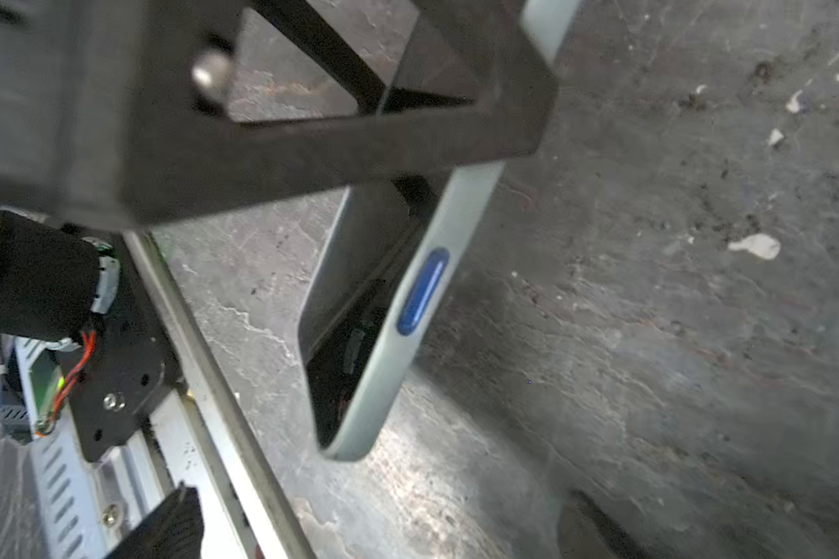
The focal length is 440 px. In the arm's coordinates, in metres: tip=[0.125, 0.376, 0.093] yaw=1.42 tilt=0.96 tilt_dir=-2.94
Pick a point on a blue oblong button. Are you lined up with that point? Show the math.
Blue oblong button: pixel (435, 265)
Where the gripper would land, going straight down: (471, 489)
Gap right in the picture ≈ 0.019 m (as if seen from straight overhead; perspective puts the point's pixel left of the landing spot)
Gap up in the picture ≈ 0.046 m
Picture right, in the arm's axes = (cos(yaw), sin(yaw)) = (cos(1.42), sin(1.42)) = (0.150, 0.989)
Picture up, in the arm's axes = (-sin(yaw), cos(yaw)) = (-0.989, 0.150)
Move = gap right · picture right + gap up · picture up = 0.019 · (0.150, 0.989) + 0.046 · (-0.989, 0.150) = (-0.043, 0.026) m
Target = tip + move = (0.125, 0.376) + (-0.043, 0.026) = (0.082, 0.402) m
Distance to move = √((-0.043)² + 0.026²) = 0.050 m
Lined up (within 0.02 m)? 0.050 ≥ 0.02, so no
